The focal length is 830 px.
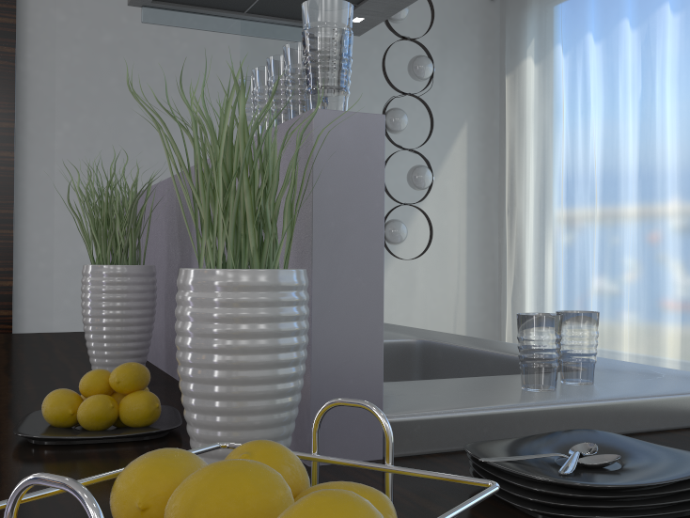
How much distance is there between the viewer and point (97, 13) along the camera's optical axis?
423cm

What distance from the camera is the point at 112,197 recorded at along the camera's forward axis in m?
1.69

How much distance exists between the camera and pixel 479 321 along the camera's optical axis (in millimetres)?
6071

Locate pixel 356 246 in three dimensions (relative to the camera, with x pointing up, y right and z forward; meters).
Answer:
(0.02, 0.02, 1.06)

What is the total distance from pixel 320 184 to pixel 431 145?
4.97 meters

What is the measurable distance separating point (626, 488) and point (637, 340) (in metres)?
4.09

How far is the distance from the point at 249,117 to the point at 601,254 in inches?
153

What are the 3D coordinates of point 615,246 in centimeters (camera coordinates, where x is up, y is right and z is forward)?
(7, 159, 485)

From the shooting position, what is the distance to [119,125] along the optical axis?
4269 millimetres

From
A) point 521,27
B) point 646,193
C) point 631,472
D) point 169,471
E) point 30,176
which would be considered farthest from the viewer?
point 521,27

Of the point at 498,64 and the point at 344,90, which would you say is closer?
the point at 344,90

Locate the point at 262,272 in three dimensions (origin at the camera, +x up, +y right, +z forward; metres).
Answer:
(-0.01, -0.09, 0.89)

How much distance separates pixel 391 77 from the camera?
19.0 feet

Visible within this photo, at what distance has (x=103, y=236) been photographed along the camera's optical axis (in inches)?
66.0

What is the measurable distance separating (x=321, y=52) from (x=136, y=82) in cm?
341

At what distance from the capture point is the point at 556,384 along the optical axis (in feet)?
4.21

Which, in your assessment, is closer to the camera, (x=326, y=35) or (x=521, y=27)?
(x=326, y=35)

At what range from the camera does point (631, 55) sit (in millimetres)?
4680

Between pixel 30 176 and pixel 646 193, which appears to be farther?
pixel 646 193

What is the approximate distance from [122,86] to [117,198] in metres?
2.75

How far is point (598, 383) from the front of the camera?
1.37 m

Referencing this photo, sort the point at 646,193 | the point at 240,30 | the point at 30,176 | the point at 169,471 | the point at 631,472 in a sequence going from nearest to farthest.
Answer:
the point at 169,471
the point at 631,472
the point at 240,30
the point at 30,176
the point at 646,193

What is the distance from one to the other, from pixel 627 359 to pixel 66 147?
326cm
